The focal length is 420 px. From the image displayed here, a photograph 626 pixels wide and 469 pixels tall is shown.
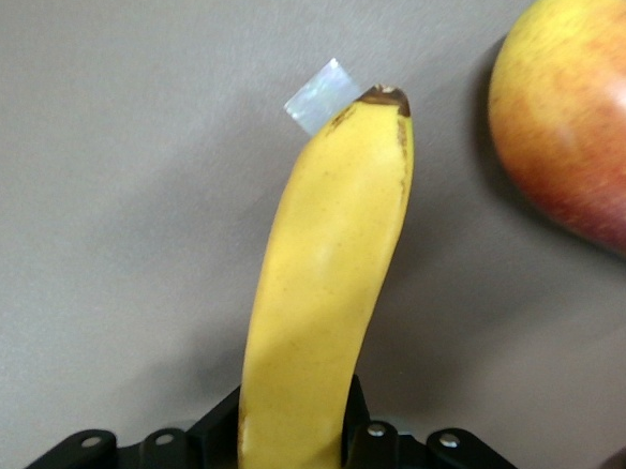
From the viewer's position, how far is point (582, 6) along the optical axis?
10.7 cm

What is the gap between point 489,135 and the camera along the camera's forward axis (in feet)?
0.488

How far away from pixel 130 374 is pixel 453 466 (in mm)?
131

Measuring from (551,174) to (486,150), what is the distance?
0.036 metres

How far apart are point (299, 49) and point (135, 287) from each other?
0.108m

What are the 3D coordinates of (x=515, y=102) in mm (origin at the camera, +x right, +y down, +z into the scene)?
(58, -38, 118)

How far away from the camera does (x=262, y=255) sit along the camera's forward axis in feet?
0.522

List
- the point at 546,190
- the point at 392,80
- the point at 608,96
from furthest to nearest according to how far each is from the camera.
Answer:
1. the point at 392,80
2. the point at 546,190
3. the point at 608,96

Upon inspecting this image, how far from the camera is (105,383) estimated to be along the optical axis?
0.171m

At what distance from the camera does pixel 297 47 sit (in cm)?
14.4

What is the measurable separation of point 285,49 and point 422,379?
5.44 inches

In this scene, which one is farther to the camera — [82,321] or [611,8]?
[82,321]

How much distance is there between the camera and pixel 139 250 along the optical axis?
0.522 ft

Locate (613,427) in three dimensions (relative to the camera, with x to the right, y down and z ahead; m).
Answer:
(0.131, 0.084, 0.174)

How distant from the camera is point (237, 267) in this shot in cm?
16.0

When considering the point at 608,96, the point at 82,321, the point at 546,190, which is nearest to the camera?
the point at 608,96

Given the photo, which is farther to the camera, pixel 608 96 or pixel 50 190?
pixel 50 190

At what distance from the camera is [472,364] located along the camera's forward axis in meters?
0.168

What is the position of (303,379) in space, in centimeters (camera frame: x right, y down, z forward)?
(-0.2, 4.0, 11.4)

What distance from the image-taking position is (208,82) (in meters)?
0.146

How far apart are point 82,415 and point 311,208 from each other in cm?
14.3

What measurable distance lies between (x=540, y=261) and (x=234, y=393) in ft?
0.411

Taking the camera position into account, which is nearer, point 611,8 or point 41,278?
point 611,8
